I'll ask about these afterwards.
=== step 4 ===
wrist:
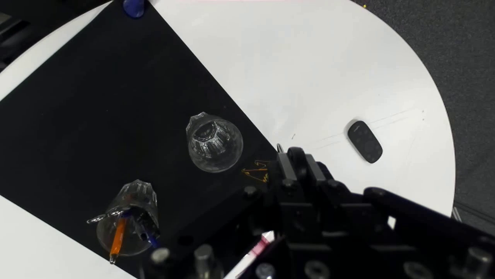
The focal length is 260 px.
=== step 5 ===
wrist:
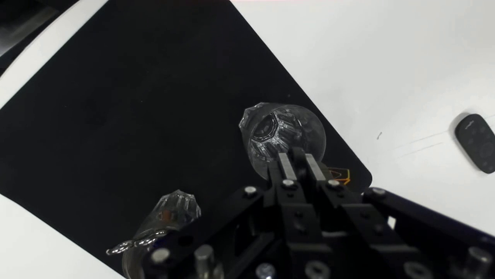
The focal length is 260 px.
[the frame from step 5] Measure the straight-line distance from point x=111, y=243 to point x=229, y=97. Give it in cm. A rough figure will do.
26 centimeters or so.
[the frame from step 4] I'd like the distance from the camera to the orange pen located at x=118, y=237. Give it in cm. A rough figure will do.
Close to 34 centimeters.
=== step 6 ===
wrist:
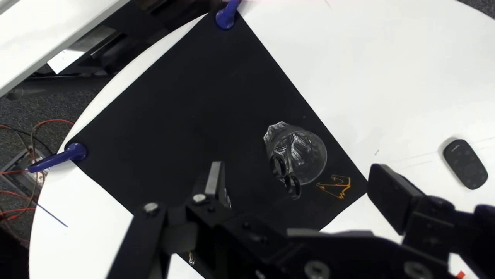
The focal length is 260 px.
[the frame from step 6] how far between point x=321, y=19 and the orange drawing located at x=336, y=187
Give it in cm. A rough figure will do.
Best guess: 30 centimeters.
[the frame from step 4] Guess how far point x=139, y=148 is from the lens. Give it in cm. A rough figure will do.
I'd estimate 46 centimeters.
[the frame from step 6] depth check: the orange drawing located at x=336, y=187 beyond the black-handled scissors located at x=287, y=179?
yep
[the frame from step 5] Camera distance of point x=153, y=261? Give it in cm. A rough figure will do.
About 8 centimeters from the camera.
